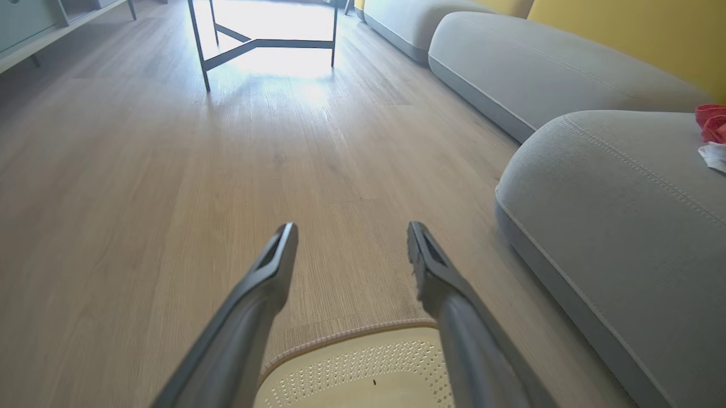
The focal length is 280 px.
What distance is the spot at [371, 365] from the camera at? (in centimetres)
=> ~41.8 centimeters
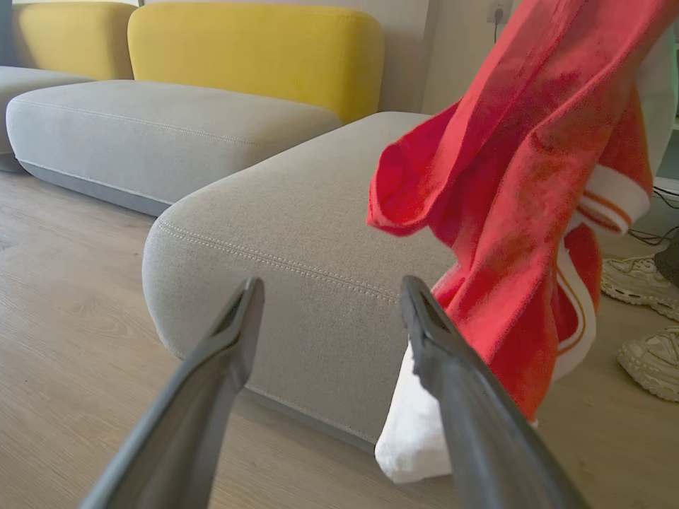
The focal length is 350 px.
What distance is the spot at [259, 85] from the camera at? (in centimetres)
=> ~126.4 centimeters
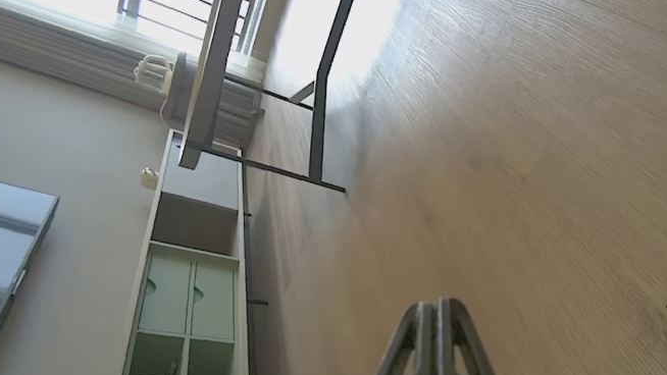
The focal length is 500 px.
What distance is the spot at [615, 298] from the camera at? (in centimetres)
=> ~53.9 centimeters
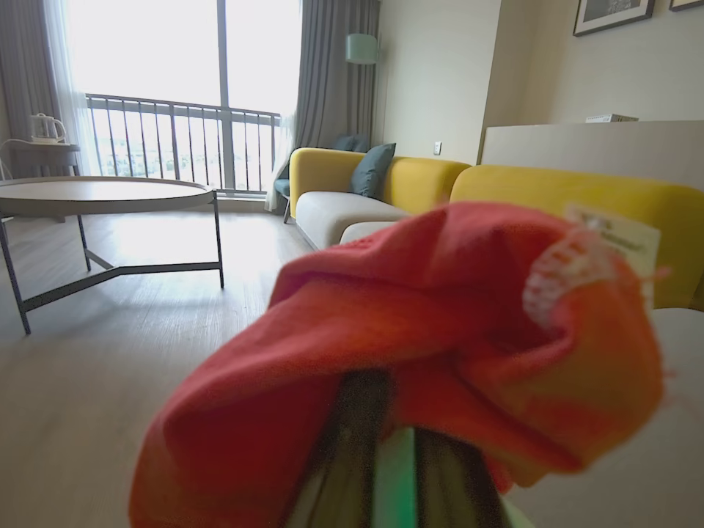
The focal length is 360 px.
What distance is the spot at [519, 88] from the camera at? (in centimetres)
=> ~194.7 centimeters
